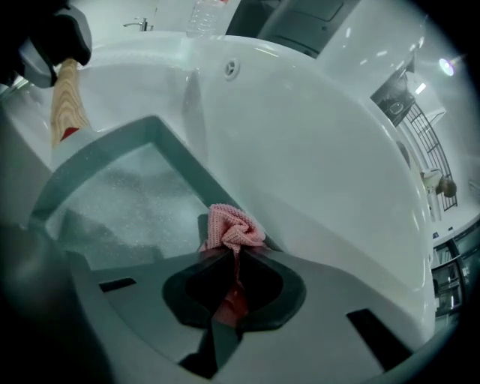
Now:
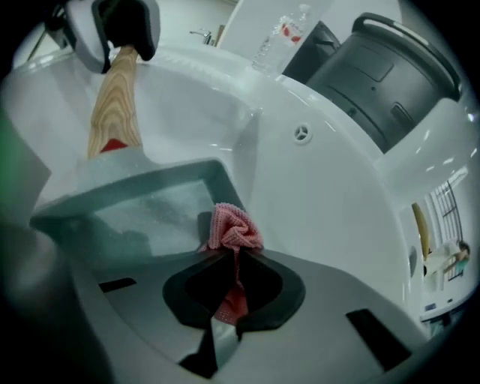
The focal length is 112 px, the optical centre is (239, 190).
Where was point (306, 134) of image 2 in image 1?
[234, 67]
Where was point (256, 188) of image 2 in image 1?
[208, 137]
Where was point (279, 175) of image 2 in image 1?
[221, 114]
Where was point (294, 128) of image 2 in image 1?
[223, 68]
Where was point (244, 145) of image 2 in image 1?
[190, 106]
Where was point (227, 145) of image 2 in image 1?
[176, 113]
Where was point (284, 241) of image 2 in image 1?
[241, 172]
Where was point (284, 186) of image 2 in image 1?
[227, 120]
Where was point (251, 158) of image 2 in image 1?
[198, 113]
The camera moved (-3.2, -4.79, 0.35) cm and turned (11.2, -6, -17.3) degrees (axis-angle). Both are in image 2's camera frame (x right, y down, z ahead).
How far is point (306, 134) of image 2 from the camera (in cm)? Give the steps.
In image 1: (234, 67)
Lens distortion: too large to triangulate
Estimated depth ≈ 10.5 cm
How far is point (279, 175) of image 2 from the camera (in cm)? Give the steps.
In image 1: (221, 114)
Lens distortion: too large to triangulate
Estimated depth ≈ 12.9 cm
